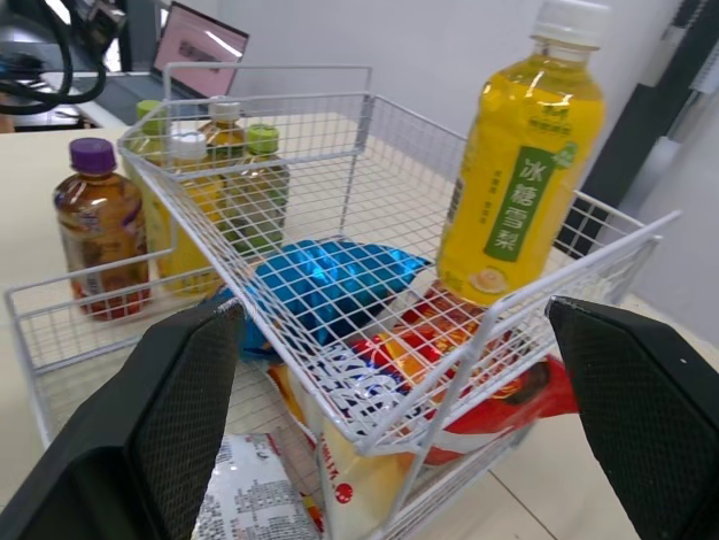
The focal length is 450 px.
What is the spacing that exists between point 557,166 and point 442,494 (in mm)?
212

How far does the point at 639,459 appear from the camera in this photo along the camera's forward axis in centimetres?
7.2

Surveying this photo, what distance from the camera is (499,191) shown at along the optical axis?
0.702 ft

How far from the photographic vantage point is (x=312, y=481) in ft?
0.976

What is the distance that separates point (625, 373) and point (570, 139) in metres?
0.148

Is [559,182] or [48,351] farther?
[48,351]

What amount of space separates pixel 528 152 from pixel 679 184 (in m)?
0.608

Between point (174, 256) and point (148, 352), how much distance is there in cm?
33.3

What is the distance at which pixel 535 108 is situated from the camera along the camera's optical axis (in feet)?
0.631

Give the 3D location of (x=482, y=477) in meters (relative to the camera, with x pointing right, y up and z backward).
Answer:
(0.095, -0.159, -0.341)

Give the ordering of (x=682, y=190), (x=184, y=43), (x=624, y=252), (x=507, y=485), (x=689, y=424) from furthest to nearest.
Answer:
(x=184, y=43)
(x=682, y=190)
(x=507, y=485)
(x=624, y=252)
(x=689, y=424)

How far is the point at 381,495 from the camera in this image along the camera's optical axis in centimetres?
24.7

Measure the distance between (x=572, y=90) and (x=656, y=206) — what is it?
24.26 inches

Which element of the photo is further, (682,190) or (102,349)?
(682,190)

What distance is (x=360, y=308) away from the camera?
328 millimetres

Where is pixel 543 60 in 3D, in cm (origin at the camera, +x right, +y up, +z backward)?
(8.0, 9.2, -19.3)

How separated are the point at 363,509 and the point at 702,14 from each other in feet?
2.386

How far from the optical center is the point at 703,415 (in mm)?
60

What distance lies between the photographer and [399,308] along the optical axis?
0.375 m

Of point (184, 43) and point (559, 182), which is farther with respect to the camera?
point (184, 43)

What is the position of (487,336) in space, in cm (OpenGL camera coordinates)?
(4.1, -2.1, -14.2)

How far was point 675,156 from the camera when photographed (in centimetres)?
64.8

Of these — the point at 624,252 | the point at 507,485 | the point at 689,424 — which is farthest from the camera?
the point at 507,485
